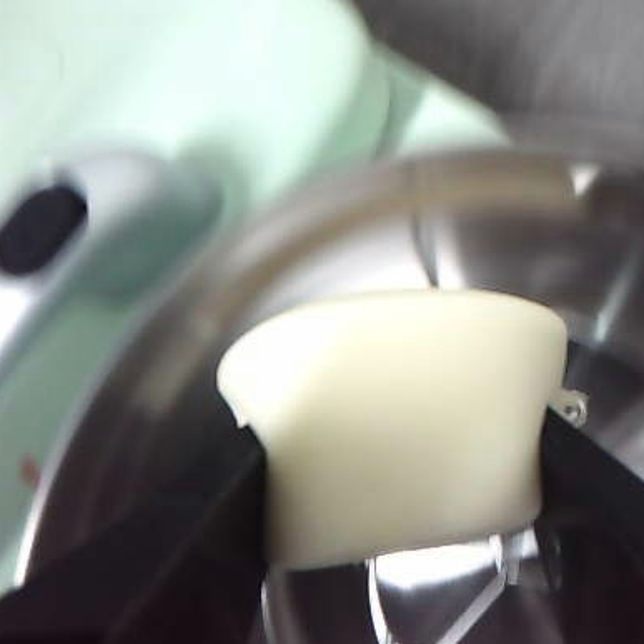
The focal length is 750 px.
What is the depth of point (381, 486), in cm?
10.0
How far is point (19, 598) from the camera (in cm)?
7.2
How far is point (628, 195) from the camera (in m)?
0.12
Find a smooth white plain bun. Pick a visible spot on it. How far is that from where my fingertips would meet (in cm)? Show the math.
Where the fingertips would meet: at (408, 430), depth ≈ 12.3 cm
Smooth white plain bun: at (390, 421), depth ≈ 10.2 cm
Ahead = object depth - fingertip depth = 10.2 - 12.3 = -2.1 cm
Right of the fingertips ≈ -0.3 cm
Down from the fingertips ≈ -0.6 cm
Total distance = sqrt(ahead^2 + right^2 + down^2) = sqrt((-2.1)^2 + (-0.3)^2 + (-0.6)^2) = 2.2 cm
